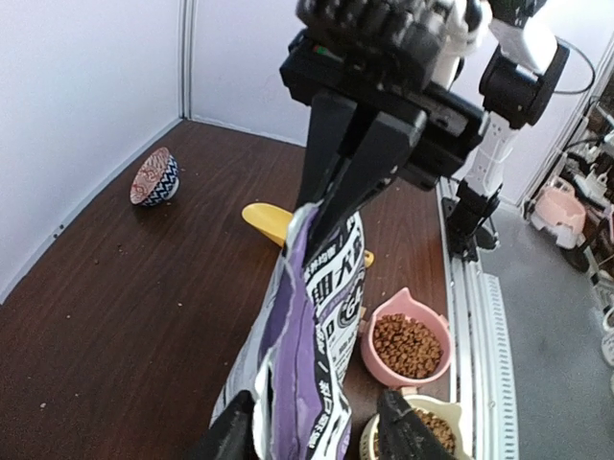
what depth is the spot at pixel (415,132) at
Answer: Depth: 12.9cm.
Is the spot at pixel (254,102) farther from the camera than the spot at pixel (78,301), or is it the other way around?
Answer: The farther one is the spot at pixel (254,102).
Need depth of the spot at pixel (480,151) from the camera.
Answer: It's roughly 50.0cm from the lens.
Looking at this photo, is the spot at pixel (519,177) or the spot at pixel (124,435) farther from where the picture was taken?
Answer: The spot at pixel (519,177) is deeper.
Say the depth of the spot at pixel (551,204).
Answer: Depth: 70.6cm.
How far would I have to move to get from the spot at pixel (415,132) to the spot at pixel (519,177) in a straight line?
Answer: My estimate is 83.7cm.
